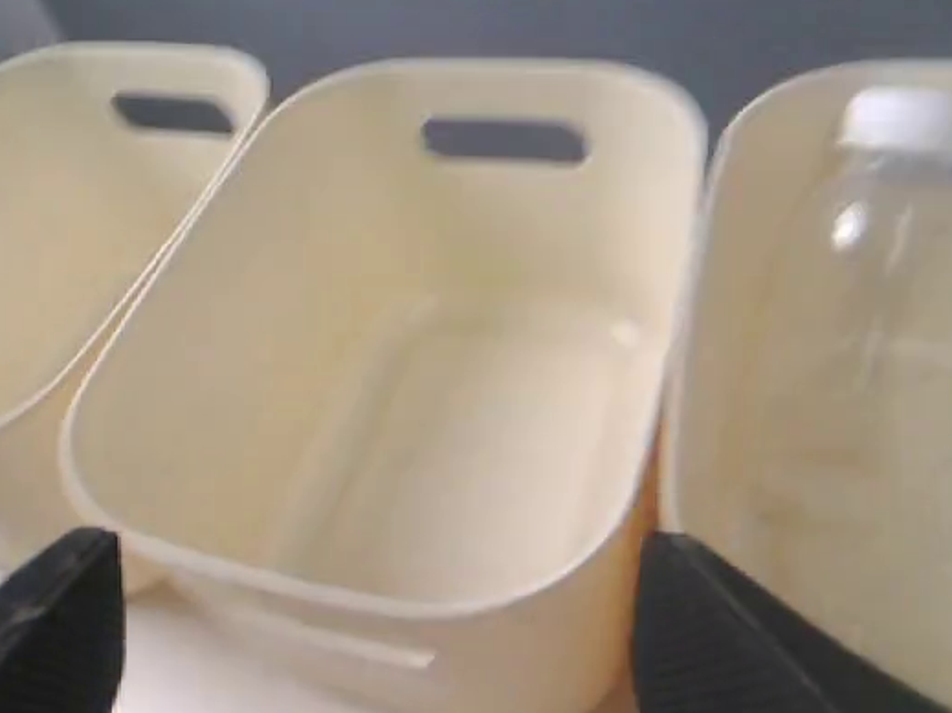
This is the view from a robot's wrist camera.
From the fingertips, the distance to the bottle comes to thirty-three centimetres.
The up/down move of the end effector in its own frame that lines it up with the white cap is four centimetres up.
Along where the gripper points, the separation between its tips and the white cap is twenty-four centimetres.
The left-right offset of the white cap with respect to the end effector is nineteen centimetres right.
